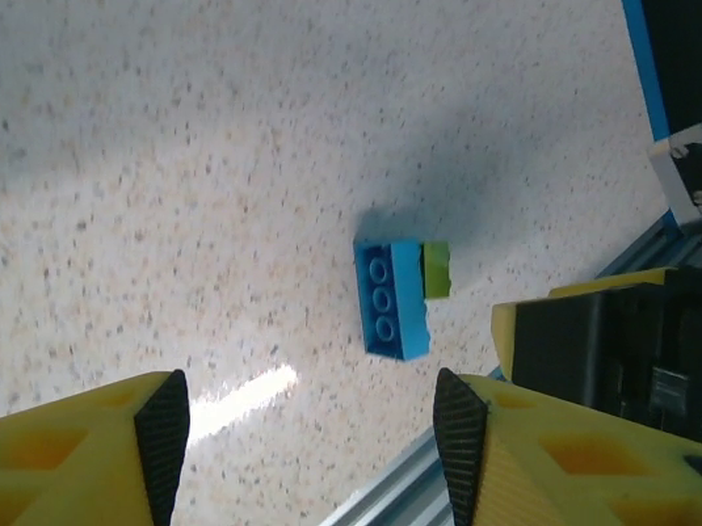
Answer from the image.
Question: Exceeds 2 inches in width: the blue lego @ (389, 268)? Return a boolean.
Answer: false

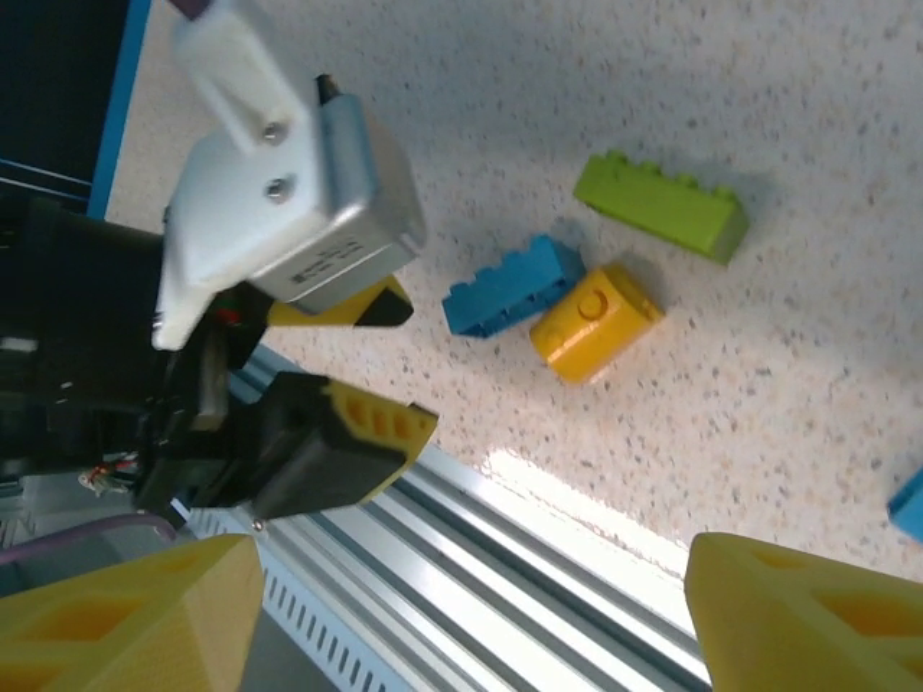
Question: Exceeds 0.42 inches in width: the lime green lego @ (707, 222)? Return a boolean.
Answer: true

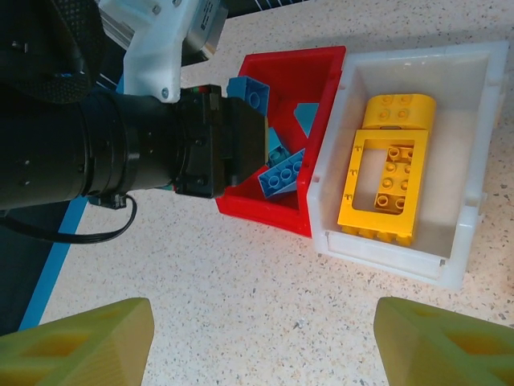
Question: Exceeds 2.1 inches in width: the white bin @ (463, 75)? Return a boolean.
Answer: true

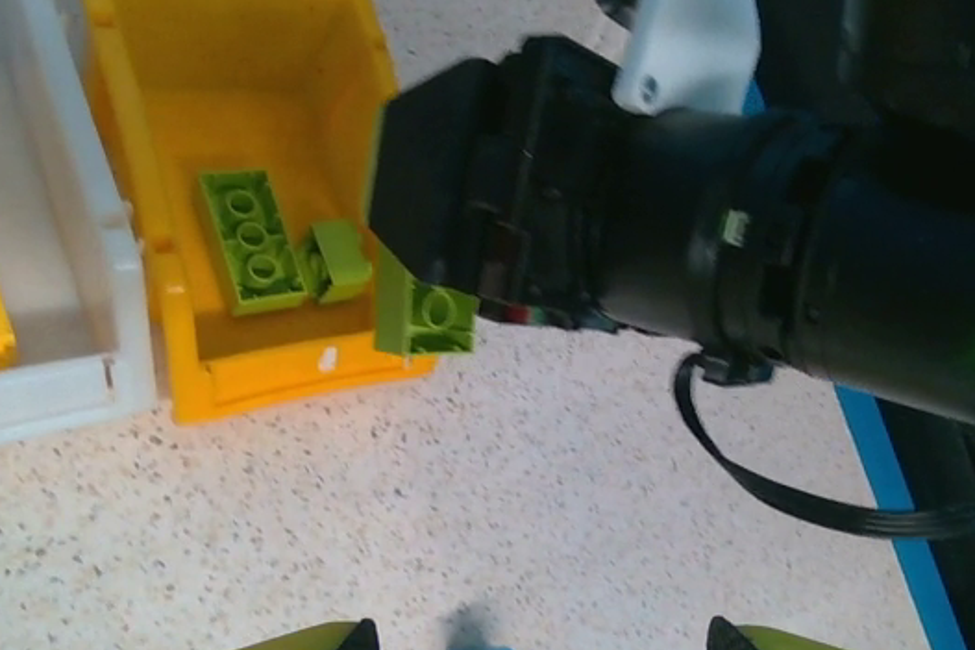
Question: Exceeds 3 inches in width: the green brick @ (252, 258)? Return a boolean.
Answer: false

